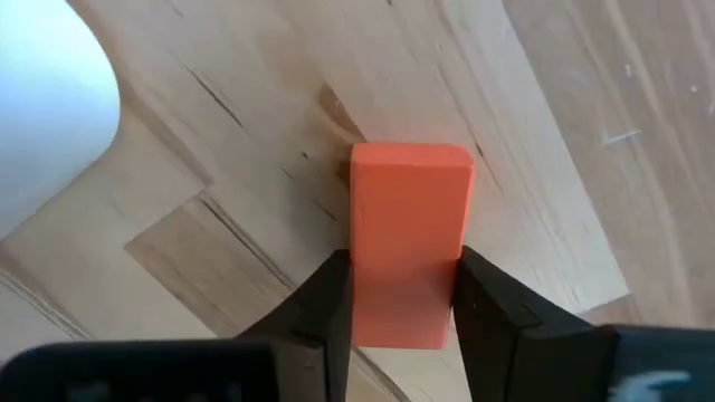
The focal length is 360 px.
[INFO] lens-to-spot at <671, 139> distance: 9.4 centimeters.
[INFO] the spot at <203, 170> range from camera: 10.0 centimeters.
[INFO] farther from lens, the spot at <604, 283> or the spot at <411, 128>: The spot at <604, 283>.
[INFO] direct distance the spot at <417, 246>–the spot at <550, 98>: 5.0 centimeters.
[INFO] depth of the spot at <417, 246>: 9.3 centimeters.
